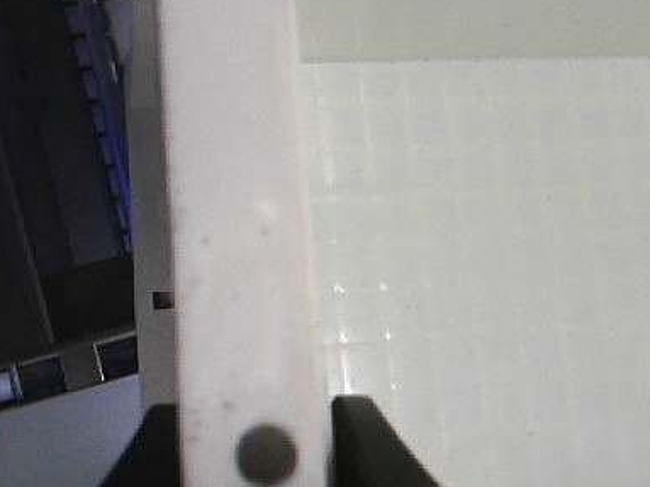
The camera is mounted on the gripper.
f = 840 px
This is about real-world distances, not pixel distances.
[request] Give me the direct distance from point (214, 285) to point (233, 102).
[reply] ~2.2 cm
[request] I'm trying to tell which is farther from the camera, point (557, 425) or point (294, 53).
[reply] Point (557, 425)
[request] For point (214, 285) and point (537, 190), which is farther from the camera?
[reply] Point (537, 190)
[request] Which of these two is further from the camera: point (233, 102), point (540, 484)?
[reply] Point (540, 484)
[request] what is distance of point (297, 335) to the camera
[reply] ~9.0 cm
